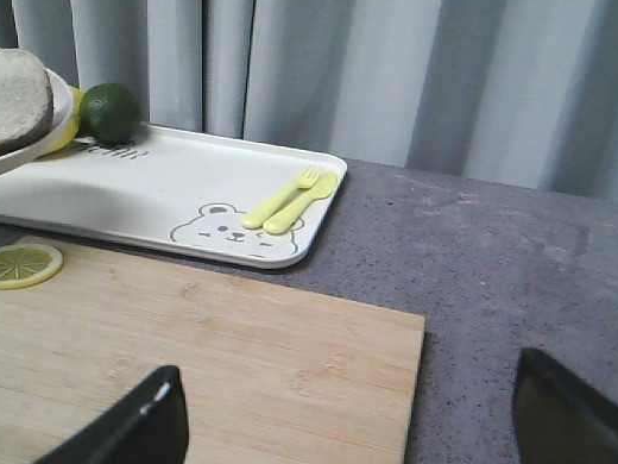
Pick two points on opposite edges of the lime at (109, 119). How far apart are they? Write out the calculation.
Real size ≈ 6.9 cm
Opposite edges: (109, 83), (109, 144)
Apparent size = 144 - 83 = 61 px
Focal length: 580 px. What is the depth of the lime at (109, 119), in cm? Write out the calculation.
Depth = focal length · real size / apparent size = 580 · 6.9 / 61 = 65.6 cm
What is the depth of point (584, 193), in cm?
75.4
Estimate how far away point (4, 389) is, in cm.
32.7
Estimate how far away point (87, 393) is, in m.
0.331
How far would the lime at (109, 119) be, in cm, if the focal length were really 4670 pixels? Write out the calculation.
Depth = focal length · real size / apparent size = 4670 · 6.9 / 61 = 528.2 cm
